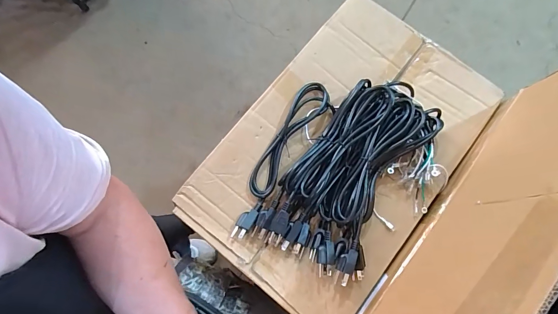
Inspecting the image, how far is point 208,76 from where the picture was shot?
1654 mm

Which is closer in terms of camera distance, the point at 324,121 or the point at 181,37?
the point at 324,121

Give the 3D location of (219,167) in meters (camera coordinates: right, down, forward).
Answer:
(-0.104, 0.018, 0.547)

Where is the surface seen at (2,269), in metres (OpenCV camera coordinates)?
(-0.220, 0.089, 0.252)

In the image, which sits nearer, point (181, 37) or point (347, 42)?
point (347, 42)

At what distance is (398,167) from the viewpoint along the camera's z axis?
54.1 centimetres

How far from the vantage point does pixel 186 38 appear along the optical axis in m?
1.759

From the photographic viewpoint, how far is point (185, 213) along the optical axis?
0.524 meters

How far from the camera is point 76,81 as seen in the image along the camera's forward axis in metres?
1.748

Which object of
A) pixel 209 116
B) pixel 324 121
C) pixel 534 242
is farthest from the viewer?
pixel 209 116

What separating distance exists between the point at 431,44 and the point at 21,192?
2.108 ft

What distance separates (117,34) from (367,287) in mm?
1869

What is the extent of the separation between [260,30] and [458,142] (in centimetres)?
139.7

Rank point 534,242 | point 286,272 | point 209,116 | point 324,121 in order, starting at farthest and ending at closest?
point 209,116 → point 324,121 → point 286,272 → point 534,242

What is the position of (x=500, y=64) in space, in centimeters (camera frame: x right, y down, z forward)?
(122.0, -50.6, 173.6)

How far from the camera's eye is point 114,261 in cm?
38.5

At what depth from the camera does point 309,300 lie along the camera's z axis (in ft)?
1.637

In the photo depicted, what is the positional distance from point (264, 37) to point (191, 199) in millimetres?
1366

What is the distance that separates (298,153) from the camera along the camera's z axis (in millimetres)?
565

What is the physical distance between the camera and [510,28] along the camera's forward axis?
65.92 inches

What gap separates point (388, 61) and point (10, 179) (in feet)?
1.911

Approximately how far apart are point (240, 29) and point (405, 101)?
1.394 m

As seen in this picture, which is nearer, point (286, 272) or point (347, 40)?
point (286, 272)
